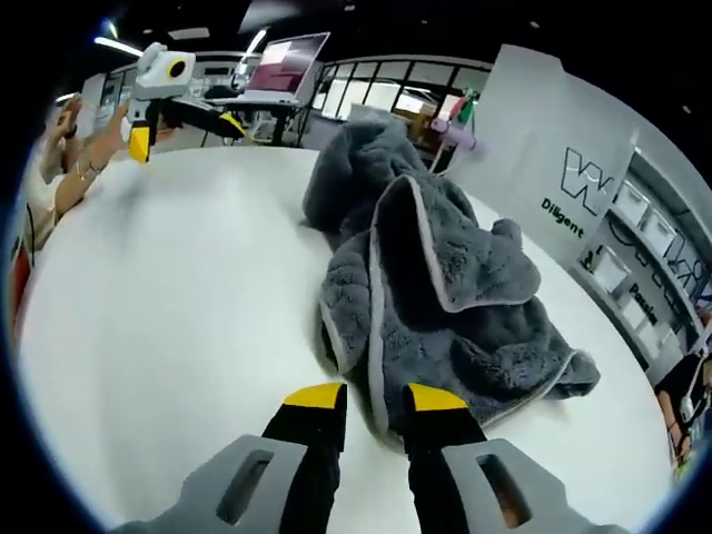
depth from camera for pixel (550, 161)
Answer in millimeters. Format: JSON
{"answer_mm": 1595}
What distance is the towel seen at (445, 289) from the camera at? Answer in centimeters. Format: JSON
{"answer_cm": 13.3}
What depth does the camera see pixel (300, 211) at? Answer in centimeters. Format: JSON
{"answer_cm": 27.5}
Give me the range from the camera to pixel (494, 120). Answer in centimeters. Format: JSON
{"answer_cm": 181.4}
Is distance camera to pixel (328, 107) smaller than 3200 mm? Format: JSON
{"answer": false}
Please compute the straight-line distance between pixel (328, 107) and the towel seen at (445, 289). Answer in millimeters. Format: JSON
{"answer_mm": 6687}
